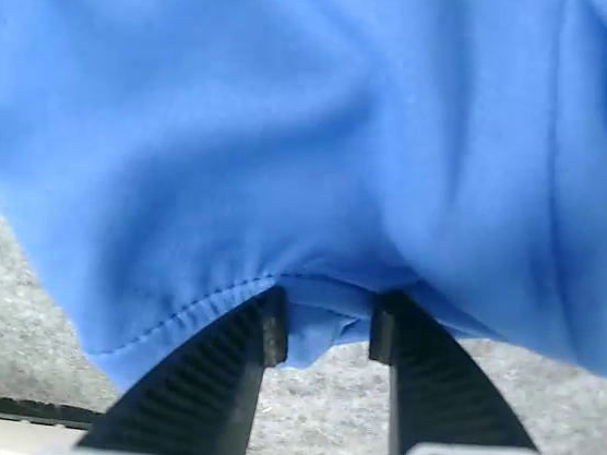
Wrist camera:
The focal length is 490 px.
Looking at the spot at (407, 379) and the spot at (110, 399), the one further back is the spot at (110, 399).
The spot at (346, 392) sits 15.4 cm from the camera.
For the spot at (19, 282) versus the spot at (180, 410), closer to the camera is the spot at (180, 410).
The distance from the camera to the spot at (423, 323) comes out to 11.1 cm.
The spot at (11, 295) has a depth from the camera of 15.6 cm.
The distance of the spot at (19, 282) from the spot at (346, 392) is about 10.4 cm.
